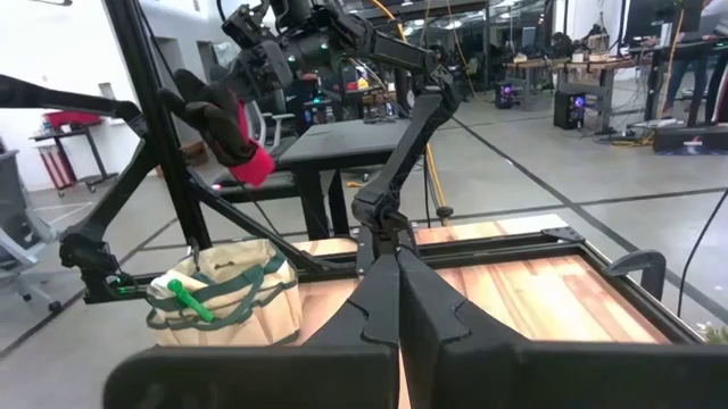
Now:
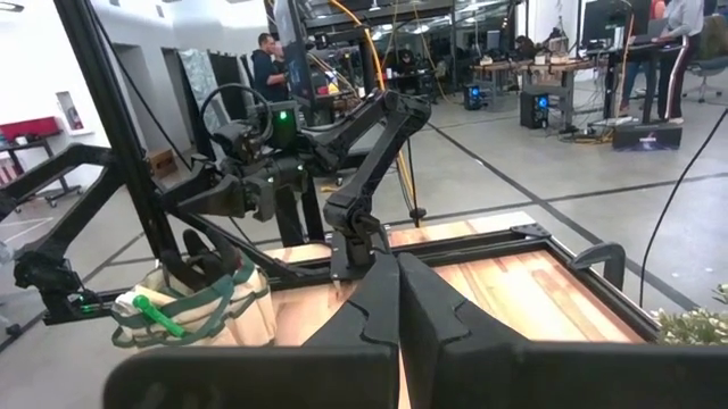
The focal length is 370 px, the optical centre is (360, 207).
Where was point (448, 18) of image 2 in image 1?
[482, 14]
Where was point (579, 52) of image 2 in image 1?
[621, 50]
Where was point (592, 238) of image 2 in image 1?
[627, 244]
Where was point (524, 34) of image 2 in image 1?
[562, 31]
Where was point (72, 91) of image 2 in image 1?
[113, 82]
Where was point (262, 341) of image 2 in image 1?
[287, 331]
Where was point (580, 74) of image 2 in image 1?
[621, 73]
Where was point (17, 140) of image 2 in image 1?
[62, 128]
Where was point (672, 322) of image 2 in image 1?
[719, 336]
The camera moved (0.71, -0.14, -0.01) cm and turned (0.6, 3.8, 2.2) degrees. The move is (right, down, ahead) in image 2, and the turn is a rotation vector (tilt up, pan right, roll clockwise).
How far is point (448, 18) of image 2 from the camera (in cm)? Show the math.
Match in image 1: (482, 14)
Lens distortion: small
Without the rotation = (482, 14) rotated by (-0.6, -3.8, -2.2) degrees = (448, 18)
Parallax in x = 448 - 448 = 0 px, too small to triangulate
Depth by eye ≈ 591.4 cm
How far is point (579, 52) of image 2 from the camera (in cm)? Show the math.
Match in image 1: (621, 50)
Lens distortion: small
Without the rotation = (621, 50) rotated by (-0.6, -3.8, -2.2) degrees = (579, 52)
Parallax in x = 579 - 579 = 0 px, too small to triangulate
Depth by eye ≈ 425.2 cm
